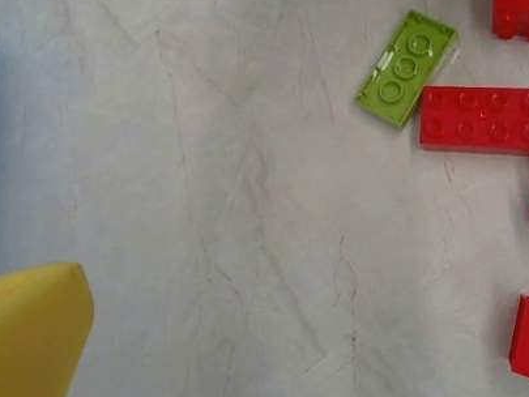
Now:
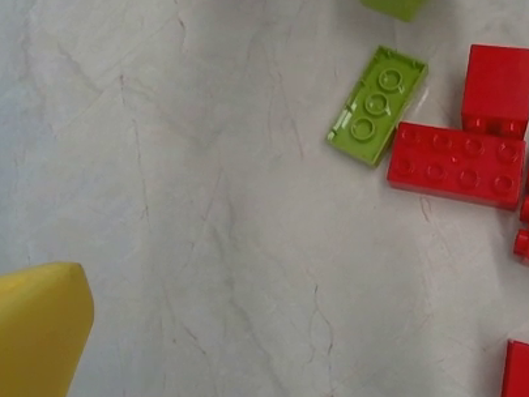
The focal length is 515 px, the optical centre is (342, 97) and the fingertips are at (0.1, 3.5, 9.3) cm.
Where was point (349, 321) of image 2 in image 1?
[372, 271]
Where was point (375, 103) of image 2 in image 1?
[404, 67]
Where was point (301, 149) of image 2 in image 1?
[330, 108]
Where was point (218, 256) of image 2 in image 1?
[251, 206]
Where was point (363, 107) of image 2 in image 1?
[392, 70]
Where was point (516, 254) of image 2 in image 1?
out of view
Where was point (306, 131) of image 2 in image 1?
[336, 90]
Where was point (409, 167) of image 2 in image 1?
[437, 126]
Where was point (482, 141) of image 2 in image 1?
[508, 94]
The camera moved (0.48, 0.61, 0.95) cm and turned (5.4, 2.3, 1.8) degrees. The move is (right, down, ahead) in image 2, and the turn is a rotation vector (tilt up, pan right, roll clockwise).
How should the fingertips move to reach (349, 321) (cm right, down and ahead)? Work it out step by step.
In image 1: (372, 271)
Lens distortion: small
Corrected for the turn = (372, 271) rotated by (-5.4, -2.3, -1.8) degrees = (358, 326)
Shift in x = 358 - 349 = 9 px, too small to triangulate
Depth: about 25.2 cm
Right of the camera = (x - centre x) * depth / focal length = (349 - 342) * 25.2 / 515 = 0.3 cm
Down from the camera = (y - centre y) * depth / focal length = (321 - 97) * 25.2 / 515 = 11.0 cm
Offset = (right, down, depth) - fingertips = (0.3, 11.0, 25.2) - (0.1, 3.5, 9.3) = (0.2, 7.5, 15.9) cm
Between the fingers? no
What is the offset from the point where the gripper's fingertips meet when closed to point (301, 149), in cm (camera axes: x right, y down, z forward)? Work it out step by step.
In image 1: (330, 108)
Lens distortion: small
Corrected for the turn = (330, 108) rotated by (-5.4, -2.3, -1.8) degrees = (310, 158)
Shift in x = 310 - 301 = 9 px, too small to triangulate
Depth: about 29.4 cm
Right of the camera = (x - centre x) * depth / focal length = (301 - 342) * 29.4 / 515 = -2.3 cm
Down from the camera = (y - centre y) * depth / focal length = (149 - 97) * 29.4 / 515 = 3.0 cm
Offset = (right, down, depth) - fingertips = (-2.3, 3.0, 29.4) - (0.1, 3.5, 9.3) = (-2.4, -0.5, 20.1) cm
Between the fingers? no
